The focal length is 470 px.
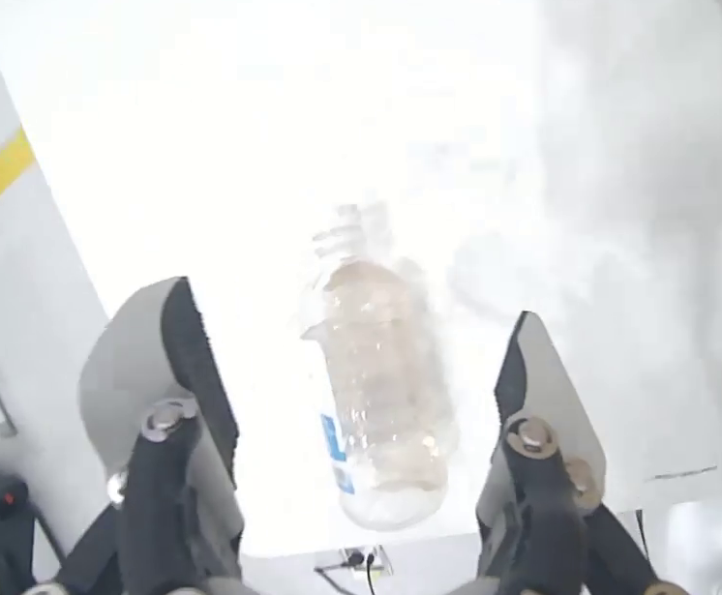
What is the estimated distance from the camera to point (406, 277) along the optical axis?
284 millimetres

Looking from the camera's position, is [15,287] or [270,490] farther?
[15,287]

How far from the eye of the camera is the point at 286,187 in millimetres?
301

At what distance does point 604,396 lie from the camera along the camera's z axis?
0.255 metres

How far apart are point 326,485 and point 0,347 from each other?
1.571m

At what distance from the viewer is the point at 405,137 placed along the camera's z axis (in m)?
0.267

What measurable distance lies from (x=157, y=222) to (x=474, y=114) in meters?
0.238

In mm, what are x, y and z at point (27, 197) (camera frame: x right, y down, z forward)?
(-918, -275, 1249)

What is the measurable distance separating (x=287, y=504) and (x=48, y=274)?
49.29 inches

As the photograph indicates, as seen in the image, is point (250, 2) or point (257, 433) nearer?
point (250, 2)

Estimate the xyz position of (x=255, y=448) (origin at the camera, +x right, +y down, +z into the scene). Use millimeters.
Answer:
(-82, 119, 358)

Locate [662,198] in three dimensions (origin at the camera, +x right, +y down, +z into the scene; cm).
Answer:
(14.9, -4.9, 22.6)

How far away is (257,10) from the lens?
28.3cm

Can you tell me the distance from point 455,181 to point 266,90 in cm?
13.3

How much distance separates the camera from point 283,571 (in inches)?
48.04

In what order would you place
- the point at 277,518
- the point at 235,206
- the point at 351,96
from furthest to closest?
the point at 277,518, the point at 235,206, the point at 351,96

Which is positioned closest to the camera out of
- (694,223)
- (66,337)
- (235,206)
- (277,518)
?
(694,223)

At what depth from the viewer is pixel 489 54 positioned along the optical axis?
0.242 meters

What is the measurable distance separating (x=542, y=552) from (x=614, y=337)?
0.211m

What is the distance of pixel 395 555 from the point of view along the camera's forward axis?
107.6 cm

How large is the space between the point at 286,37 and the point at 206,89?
0.067m

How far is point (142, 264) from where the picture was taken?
0.361 m

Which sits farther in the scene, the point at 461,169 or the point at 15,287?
the point at 15,287
